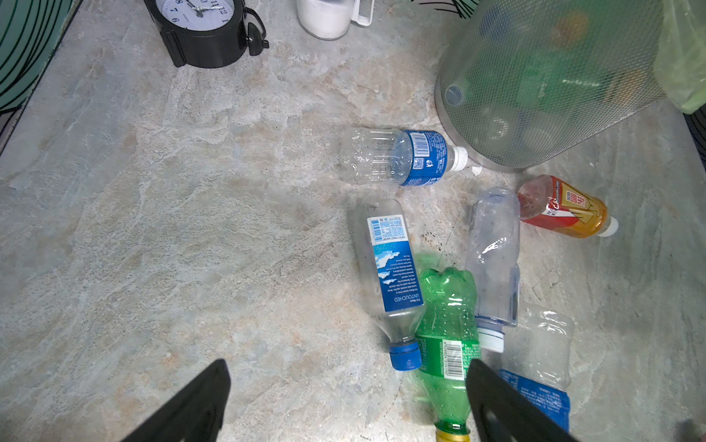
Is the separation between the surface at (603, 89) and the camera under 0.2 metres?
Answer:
no
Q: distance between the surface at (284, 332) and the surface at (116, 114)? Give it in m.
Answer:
approx. 0.298 metres
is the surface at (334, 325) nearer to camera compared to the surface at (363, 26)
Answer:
yes
